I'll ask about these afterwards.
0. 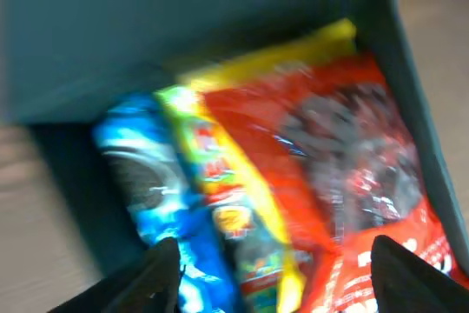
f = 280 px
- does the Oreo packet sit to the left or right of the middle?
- Left
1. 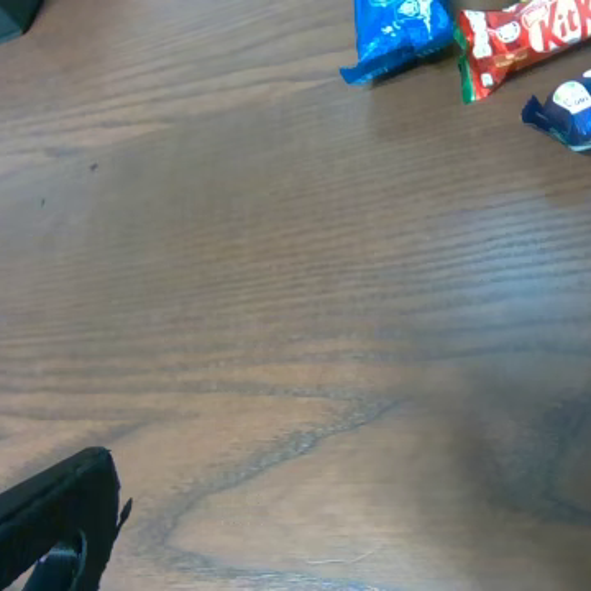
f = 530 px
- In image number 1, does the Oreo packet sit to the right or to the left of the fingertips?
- Right
